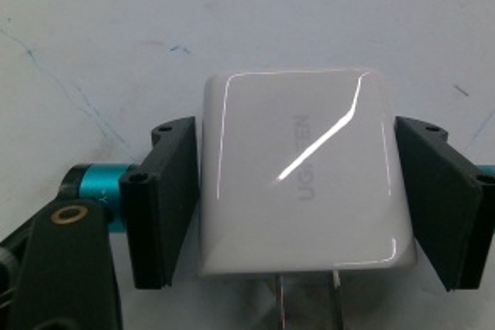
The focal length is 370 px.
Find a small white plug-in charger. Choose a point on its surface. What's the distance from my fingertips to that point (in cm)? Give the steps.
Where the fingertips would meet: pixel (293, 165), depth ~ 11.4 cm
Small white plug-in charger: pixel (305, 211), depth ~ 7.5 cm
Ahead = object depth - fingertip depth = 7.5 - 11.4 = -3.9 cm
Right of the fingertips ~ -0.1 cm
Down from the fingertips ~ 0.7 cm
Total distance = sqrt(ahead**2 + right**2 + down**2) = sqrt((-3.9)**2 + (-0.1)**2 + 0.7**2) = 4.0 cm
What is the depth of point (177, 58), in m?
0.124
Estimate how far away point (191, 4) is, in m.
0.134
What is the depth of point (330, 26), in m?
0.130
